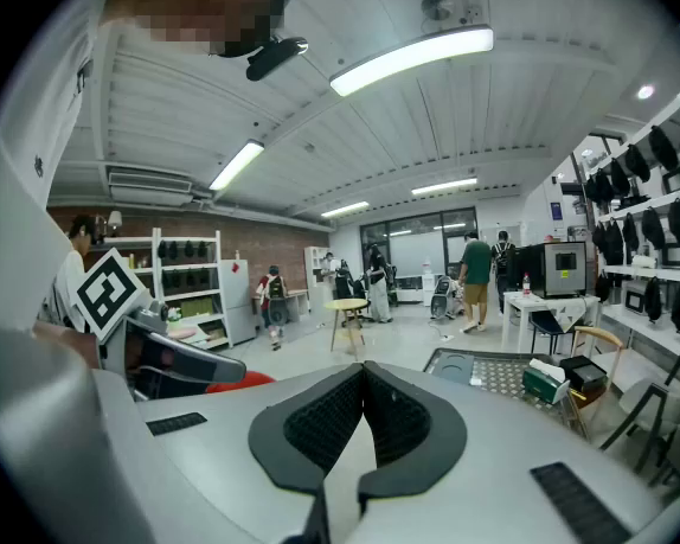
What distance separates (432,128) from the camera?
1.762 metres

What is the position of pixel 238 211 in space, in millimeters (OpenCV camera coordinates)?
(-2058, -1211, 3342)

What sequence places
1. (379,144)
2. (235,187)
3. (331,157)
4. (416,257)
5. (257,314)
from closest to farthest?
(379,144) → (331,157) → (235,187) → (257,314) → (416,257)

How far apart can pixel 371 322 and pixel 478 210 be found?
379.9 cm

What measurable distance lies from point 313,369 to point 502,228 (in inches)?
180.74

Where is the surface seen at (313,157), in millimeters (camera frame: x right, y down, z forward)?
(-434, -1727, 2453)

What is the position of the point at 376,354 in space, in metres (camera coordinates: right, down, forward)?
(0.454, 1.083, 2.157)

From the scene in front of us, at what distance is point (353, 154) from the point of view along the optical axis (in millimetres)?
2435

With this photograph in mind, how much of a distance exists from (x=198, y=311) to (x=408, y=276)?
4.852 metres

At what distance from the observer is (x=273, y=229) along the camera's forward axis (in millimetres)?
4325

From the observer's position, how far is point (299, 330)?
3481 millimetres

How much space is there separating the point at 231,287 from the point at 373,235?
13.234 feet

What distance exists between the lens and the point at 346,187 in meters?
3.427

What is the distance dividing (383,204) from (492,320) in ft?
12.504

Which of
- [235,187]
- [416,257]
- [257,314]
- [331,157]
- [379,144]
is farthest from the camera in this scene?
[416,257]

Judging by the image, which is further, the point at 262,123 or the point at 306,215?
the point at 306,215

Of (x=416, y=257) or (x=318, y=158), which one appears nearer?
(x=318, y=158)

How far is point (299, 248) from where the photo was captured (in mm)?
4925

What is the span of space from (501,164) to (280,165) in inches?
151.60

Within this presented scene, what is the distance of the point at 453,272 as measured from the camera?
4.153 m

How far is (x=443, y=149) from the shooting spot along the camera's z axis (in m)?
2.170

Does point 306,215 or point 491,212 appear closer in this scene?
point 491,212

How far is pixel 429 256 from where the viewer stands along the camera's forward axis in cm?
452.2
